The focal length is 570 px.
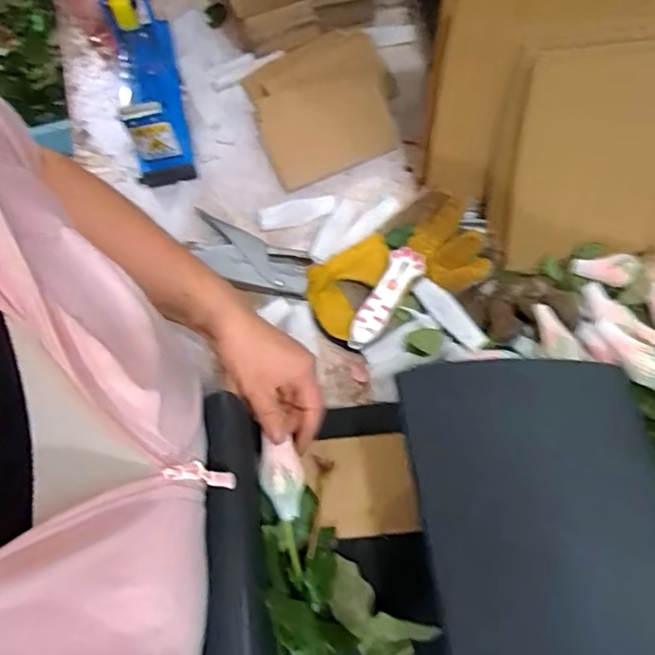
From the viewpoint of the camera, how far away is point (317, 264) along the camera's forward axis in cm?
58.3

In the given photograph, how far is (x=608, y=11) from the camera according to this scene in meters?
0.470

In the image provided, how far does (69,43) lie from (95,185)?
0.381m

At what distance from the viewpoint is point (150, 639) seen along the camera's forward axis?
0.259m

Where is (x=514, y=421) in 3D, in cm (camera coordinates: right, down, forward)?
(12.4, 6.2, 38.0)

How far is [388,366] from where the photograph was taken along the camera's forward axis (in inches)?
22.41

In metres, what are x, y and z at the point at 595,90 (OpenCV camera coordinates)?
(0.248, -0.220, 0.516)

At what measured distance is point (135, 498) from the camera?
0.894 ft

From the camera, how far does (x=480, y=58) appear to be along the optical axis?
0.491 m

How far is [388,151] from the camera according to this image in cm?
63.6

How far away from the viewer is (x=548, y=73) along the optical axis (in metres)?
0.492

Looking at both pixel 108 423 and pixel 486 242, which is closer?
pixel 108 423

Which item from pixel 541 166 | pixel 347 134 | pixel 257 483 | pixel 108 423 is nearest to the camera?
pixel 108 423

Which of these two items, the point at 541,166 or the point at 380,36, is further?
the point at 380,36

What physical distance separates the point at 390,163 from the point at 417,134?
49 millimetres

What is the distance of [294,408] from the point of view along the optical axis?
0.487m

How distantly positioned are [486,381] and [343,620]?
9.01 inches

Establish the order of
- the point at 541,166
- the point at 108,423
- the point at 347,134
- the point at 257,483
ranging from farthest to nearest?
the point at 347,134
the point at 541,166
the point at 257,483
the point at 108,423

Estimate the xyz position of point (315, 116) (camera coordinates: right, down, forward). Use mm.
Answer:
(-14, -239, 629)

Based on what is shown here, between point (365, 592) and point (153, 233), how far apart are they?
1.091 ft

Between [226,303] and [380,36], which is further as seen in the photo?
[380,36]

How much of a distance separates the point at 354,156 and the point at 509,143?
6.66 inches

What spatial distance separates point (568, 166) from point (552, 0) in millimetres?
163
